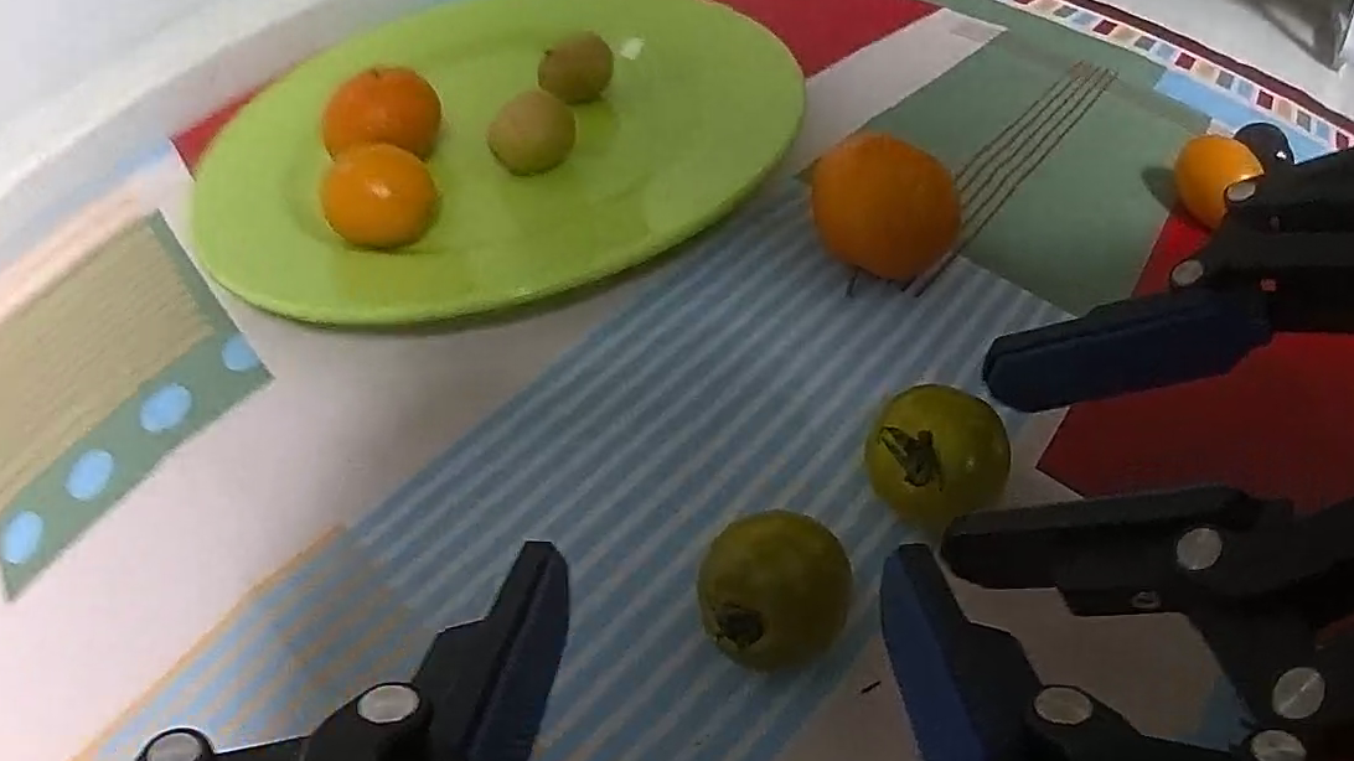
What would you say the width of the large orange is? [m] Reply in plain English.
=> Roughly 0.041 m.
depth from camera for the green plate
[m] Reply in plain English.
=> 0.180 m from the camera.
How far from the camera would you say the large orange is? [m] Reply in plain English.
=> That's 0.179 m.
